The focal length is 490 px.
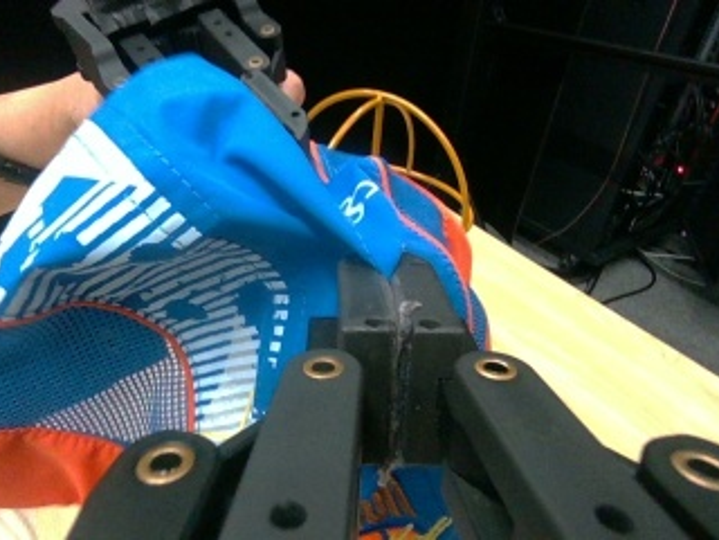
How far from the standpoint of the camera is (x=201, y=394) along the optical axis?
0.13 m

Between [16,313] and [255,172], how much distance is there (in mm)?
59

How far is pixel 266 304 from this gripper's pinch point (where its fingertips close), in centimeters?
2.9

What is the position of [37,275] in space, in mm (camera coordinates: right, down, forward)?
(-70, 1, 102)

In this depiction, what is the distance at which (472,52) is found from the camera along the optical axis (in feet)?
4.78

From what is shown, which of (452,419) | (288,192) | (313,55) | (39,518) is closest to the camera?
(452,419)

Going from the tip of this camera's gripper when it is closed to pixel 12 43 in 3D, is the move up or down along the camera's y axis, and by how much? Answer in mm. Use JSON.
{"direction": "up", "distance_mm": 469}

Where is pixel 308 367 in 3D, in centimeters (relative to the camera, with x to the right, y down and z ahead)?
(-0.8, 1.5, 7.4)

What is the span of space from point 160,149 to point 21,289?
0.142 feet

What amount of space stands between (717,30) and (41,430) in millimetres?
1609

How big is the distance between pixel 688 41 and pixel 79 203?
1482mm

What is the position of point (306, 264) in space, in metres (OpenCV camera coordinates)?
(-0.013, -0.001, 0.118)

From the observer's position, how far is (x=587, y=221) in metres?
1.62

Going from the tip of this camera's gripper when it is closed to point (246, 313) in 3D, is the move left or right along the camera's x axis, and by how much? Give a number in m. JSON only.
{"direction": "left", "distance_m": 0.032}

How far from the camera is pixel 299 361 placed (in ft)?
0.24

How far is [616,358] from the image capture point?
52.3 centimetres

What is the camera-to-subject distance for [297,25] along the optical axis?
124.7 cm

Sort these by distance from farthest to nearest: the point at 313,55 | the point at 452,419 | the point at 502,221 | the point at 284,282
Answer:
the point at 502,221
the point at 313,55
the point at 284,282
the point at 452,419

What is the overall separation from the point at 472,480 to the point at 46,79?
124.9 centimetres

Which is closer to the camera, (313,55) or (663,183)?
(313,55)

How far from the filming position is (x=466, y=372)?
73mm

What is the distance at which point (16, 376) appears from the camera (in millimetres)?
117

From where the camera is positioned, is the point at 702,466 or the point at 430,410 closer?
the point at 702,466

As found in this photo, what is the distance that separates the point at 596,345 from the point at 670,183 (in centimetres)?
161.2

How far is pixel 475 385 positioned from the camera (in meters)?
0.07

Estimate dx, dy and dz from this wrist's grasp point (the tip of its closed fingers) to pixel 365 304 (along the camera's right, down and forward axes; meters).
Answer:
(-0.001, 0.000, -0.024)

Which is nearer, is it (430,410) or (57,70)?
(430,410)
